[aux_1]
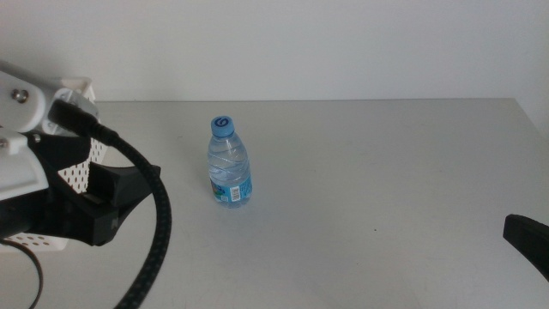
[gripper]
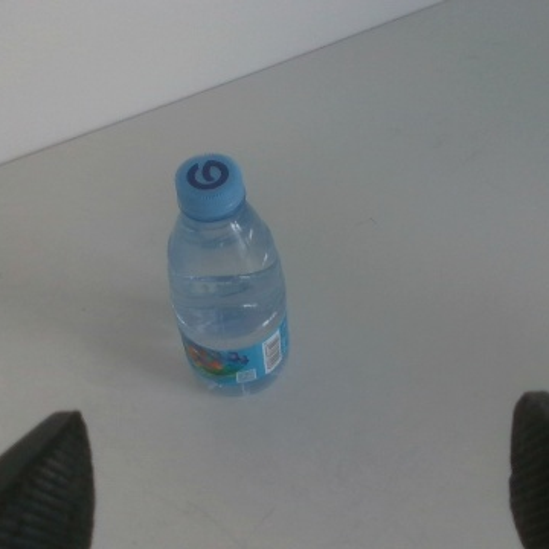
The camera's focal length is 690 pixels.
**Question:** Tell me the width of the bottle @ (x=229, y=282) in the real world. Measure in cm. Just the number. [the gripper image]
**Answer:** 6.2

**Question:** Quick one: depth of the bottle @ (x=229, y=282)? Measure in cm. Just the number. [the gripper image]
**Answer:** 36.0

